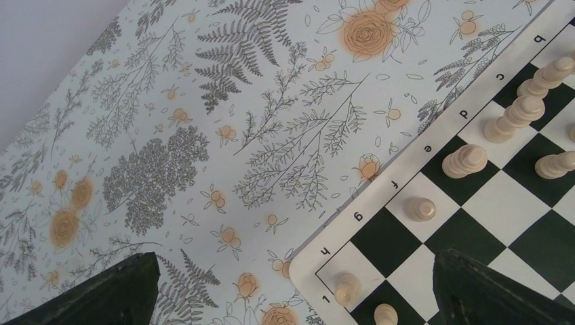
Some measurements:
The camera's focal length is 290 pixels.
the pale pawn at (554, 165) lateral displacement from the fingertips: 0.164m to the right
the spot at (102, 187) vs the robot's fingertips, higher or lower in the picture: higher
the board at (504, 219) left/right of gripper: right
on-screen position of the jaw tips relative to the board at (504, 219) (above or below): below
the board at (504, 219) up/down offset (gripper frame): 0.048m down
